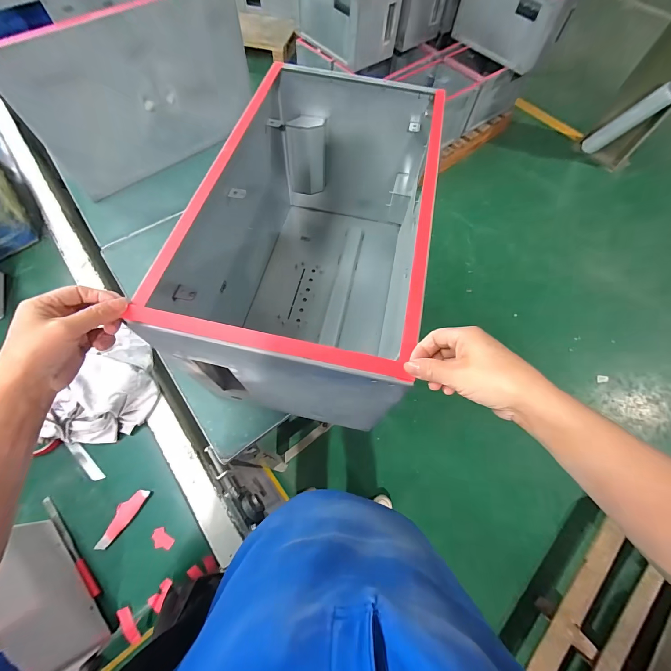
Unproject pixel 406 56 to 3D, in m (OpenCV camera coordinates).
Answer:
(0.435, -1.711, 1.877)

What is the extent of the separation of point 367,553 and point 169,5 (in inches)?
42.32

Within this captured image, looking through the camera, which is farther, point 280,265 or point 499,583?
point 499,583

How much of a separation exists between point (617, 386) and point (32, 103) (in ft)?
7.045

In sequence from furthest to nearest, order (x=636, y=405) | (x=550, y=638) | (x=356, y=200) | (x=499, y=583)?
(x=636, y=405), (x=499, y=583), (x=550, y=638), (x=356, y=200)

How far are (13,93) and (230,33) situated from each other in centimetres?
48.2

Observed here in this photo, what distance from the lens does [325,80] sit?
0.555 meters

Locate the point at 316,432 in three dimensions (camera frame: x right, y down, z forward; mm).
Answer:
(-72, 367, 1158)

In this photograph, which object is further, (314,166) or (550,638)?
(550,638)

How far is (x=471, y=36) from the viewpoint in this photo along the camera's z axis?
182.2 cm

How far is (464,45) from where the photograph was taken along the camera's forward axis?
183.1 cm

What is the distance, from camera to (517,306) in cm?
154.7

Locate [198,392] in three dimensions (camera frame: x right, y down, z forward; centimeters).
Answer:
(-26.7, 11.2, 59.6)

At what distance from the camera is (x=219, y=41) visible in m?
0.746

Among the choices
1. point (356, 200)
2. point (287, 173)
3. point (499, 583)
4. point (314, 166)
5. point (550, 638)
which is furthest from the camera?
point (499, 583)

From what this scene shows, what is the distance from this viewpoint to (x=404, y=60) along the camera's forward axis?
1887 millimetres

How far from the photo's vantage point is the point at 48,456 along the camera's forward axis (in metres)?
0.534

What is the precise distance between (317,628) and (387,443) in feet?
3.563

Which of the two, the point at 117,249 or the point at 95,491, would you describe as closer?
the point at 95,491

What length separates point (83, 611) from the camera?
428 mm

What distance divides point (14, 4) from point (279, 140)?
735mm

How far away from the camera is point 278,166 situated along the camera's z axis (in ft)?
2.214

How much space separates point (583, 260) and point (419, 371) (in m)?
2.057
